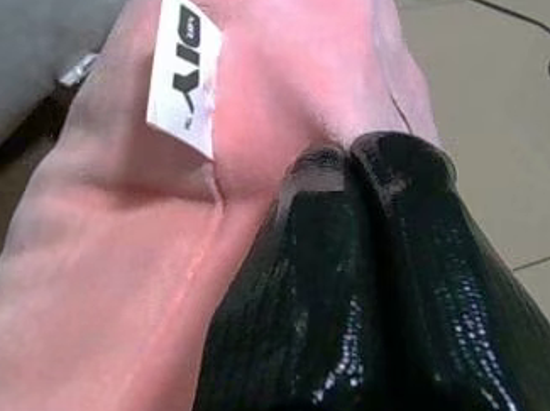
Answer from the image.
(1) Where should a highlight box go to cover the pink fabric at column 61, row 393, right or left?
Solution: left
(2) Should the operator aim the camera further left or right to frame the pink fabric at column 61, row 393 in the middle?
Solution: left
